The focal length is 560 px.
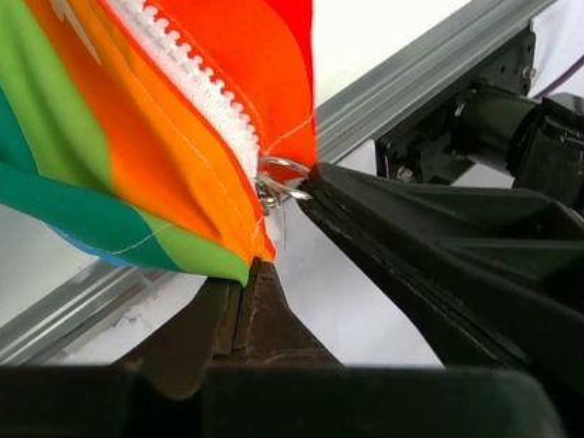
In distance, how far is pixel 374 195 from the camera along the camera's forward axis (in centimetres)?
14.8

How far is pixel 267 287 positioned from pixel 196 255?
0.89 inches

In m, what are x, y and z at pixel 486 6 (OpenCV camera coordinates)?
(0.155, -0.169, 0.446)

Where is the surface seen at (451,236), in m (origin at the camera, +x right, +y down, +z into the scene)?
(0.042, 0.005, 0.150)

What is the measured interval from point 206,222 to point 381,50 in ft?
0.941

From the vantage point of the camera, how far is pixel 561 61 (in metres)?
0.577

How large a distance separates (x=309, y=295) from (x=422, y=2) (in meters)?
0.235

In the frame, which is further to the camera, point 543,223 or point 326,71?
point 326,71

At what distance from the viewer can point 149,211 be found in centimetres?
13.3

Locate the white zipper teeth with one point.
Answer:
(158,40)

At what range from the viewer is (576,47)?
586 millimetres

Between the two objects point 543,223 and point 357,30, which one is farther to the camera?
point 357,30

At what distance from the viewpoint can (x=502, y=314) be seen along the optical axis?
0.425 ft

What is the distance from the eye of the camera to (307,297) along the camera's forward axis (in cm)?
45.5

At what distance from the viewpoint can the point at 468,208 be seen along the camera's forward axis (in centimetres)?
16.4

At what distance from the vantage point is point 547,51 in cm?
54.6

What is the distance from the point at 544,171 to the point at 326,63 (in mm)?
174

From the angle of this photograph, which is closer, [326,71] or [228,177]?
[228,177]
